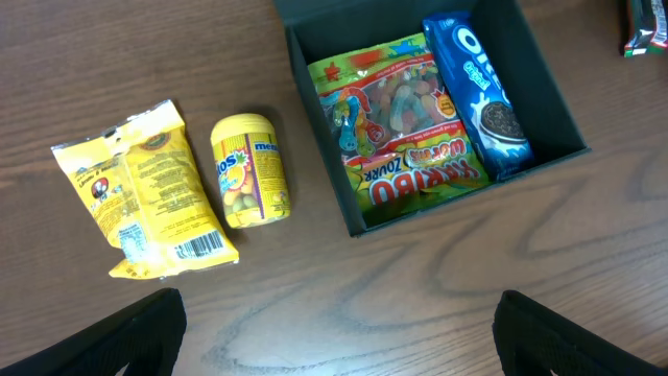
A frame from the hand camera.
If we want the gripper closer to the yellow snack packet at (128,167), do we nudge it right or left?
Answer: Left
Left or right: which lateral move takes the gripper toward the blue packet at (474,87)?
Answer: Right
From the blue packet at (474,87), which vertical direction in the image leads to the box at (332,26)? Say up or down.
Answer: Up
On screen, must the box at (332,26) move down or up to reach the container at (248,166)?
Answer: Down
left or right: which way does the container at (248,166) go to reach the blue packet at (474,87)?
Answer: Right
in the image, relative to the blue packet at (474,87), is the box at (332,26) left or right?
Answer: Left
For the box at (332,26) to reach the yellow snack packet at (128,167), which vertical direction in the image does it need to move?
Answer: Down
